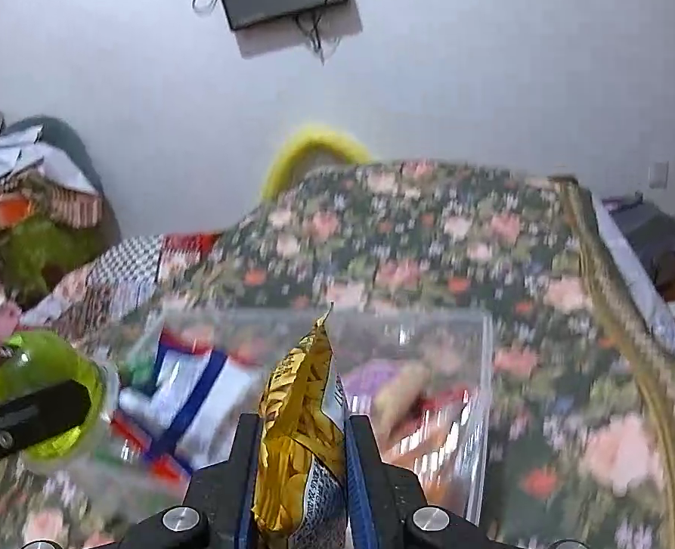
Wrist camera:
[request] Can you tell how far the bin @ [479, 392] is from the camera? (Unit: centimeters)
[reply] Estimated at 23.0 cm.
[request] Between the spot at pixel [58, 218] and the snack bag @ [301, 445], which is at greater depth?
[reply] the spot at pixel [58, 218]
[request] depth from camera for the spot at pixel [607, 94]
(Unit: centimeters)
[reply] Its depth is about 132.8 cm.
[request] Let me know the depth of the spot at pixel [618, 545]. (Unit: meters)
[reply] 0.188 m from the camera.
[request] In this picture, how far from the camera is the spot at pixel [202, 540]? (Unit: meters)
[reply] Its depth is about 0.068 m.
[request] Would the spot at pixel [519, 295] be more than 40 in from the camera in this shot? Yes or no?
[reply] no
